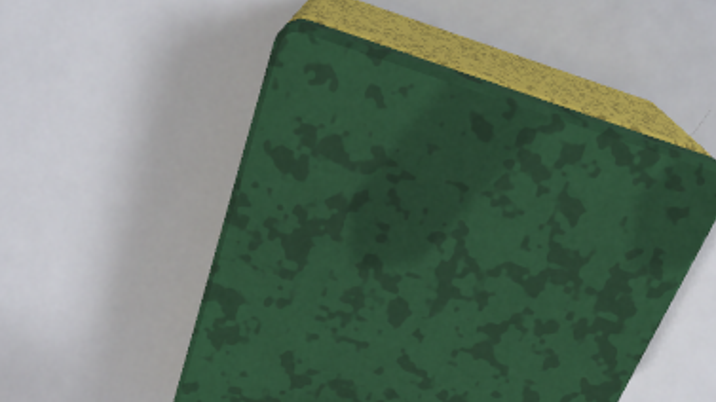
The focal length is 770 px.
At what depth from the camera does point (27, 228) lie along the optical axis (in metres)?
0.166

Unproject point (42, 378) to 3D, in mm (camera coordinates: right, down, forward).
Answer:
(-72, 40, 180)

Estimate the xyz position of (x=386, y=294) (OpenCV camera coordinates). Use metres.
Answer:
(0.005, 0.015, 0.121)

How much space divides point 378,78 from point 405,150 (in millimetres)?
11

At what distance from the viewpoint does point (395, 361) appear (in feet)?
0.412

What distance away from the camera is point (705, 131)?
147 mm

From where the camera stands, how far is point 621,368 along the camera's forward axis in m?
0.123

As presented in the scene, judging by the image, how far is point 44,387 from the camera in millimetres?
181

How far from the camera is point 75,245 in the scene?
16.6 centimetres

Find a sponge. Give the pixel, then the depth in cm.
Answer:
(426, 279), 11.9 cm

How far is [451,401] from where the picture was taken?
128 mm

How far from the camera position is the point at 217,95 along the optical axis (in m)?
0.151
